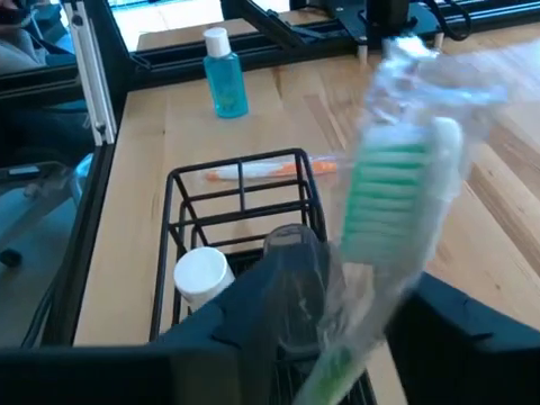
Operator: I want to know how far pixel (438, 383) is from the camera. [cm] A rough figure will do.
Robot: About 7 centimeters
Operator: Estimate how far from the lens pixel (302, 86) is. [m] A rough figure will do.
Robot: About 0.44 meters
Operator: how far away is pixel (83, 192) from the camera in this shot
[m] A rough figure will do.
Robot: About 0.36 meters
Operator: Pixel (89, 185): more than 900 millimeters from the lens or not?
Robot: No
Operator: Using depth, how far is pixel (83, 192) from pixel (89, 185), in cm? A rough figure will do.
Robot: About 1 centimeter
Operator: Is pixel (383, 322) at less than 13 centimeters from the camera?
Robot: Yes
